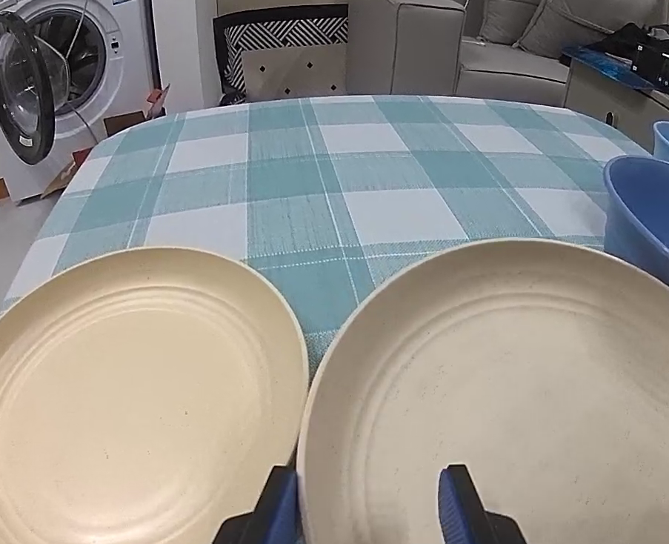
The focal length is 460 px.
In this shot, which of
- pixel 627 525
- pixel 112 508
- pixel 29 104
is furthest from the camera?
pixel 29 104

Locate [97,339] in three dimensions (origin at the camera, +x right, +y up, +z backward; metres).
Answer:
(-0.134, -0.032, -0.230)

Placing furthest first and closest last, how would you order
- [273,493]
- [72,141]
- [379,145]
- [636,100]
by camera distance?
[72,141]
[636,100]
[379,145]
[273,493]

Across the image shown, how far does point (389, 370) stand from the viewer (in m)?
0.167

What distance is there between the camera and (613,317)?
0.185 m

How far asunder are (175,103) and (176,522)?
1.399 meters

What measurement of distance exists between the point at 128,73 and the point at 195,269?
4.096 feet

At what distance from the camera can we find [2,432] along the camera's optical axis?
7.15 inches

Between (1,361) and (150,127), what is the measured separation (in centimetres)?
37.4

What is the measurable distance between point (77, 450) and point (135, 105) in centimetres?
132.4

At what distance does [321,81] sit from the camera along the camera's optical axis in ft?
6.042

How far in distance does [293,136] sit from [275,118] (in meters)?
0.061

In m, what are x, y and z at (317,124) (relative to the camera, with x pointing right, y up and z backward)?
(-0.020, 0.161, -0.477)

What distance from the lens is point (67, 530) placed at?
0.485 feet

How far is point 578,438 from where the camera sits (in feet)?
0.495

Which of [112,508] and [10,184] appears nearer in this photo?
[112,508]

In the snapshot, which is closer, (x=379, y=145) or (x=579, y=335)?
(x=579, y=335)

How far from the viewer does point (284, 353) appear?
202 millimetres

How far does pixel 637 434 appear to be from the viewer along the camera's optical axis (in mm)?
149

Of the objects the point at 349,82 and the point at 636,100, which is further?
the point at 349,82

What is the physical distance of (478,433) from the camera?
153mm

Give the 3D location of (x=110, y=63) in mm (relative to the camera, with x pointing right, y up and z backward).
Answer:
(-671, 654, -1149)

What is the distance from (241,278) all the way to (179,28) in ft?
4.143
